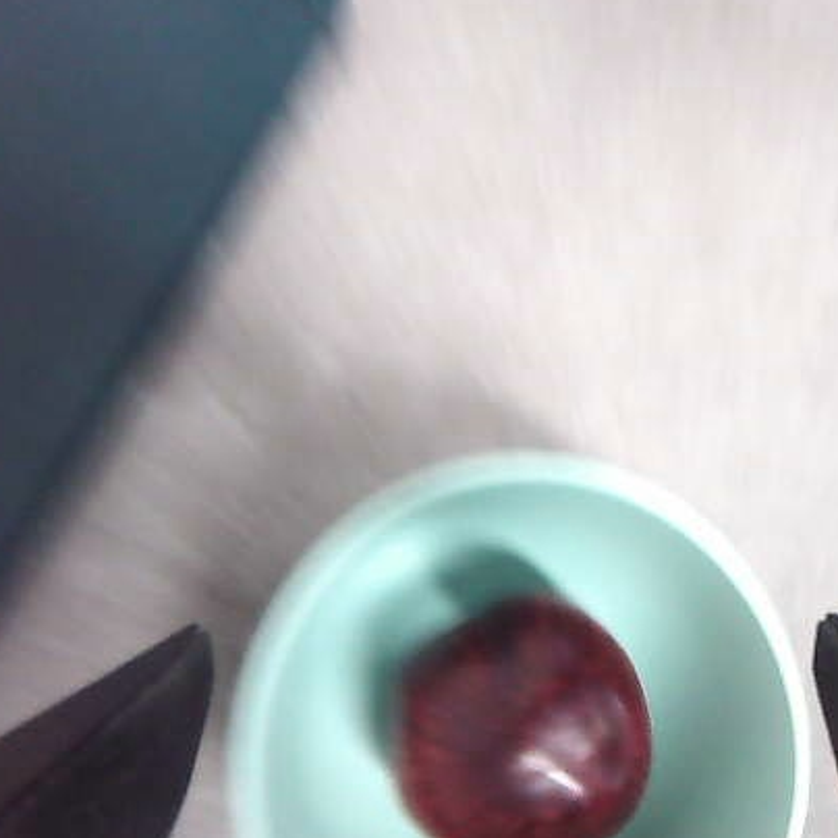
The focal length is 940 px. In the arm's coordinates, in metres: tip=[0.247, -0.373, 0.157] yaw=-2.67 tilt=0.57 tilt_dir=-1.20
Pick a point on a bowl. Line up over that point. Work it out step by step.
Bowl: at (453, 538)
Where the gripper would land: (499, 636)
Gap right in the image ~ -0.011 m
Gap up in the image ~ 0.025 m
Image right, in the arm's axes = (cos(yaw), sin(yaw)) = (cos(-2.67), sin(-2.67)) = (-0.891, -0.454)
Image up, in the arm's axes = (-sin(yaw), cos(yaw)) = (0.454, -0.891)
Move = gap right * image right + gap up * image up = -0.011 * (-0.891, -0.454) + 0.025 * (0.454, -0.891) = (0.021, -0.017) m
New position = tip + move = (0.247, -0.373) + (0.021, -0.017) = (0.268, -0.390) m
Distance to move = sqrt(0.021**2 + (-0.017)**2) = 0.027 m
Lined up before the move (within 0.02 m)? 0.027 >= 0.02, so no
